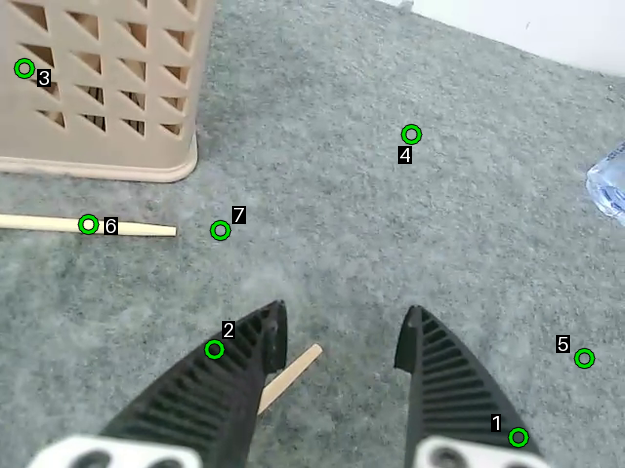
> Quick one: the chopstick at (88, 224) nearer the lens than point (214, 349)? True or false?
false
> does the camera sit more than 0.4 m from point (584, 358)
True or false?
false
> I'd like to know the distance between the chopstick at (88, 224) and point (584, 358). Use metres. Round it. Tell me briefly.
Around 0.23 m, point to point.
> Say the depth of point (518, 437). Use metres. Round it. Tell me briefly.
0.08 m or so.
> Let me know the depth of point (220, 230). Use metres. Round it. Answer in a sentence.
I'd say 0.20 m.
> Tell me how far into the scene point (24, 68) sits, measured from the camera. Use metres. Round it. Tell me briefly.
Estimated at 0.15 m.
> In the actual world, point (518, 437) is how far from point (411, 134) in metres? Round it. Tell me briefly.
Best guess: 0.21 m.
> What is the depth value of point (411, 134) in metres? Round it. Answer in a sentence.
It's roughly 0.27 m from the lens.
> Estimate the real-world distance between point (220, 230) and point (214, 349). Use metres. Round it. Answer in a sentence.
It's about 0.10 m.
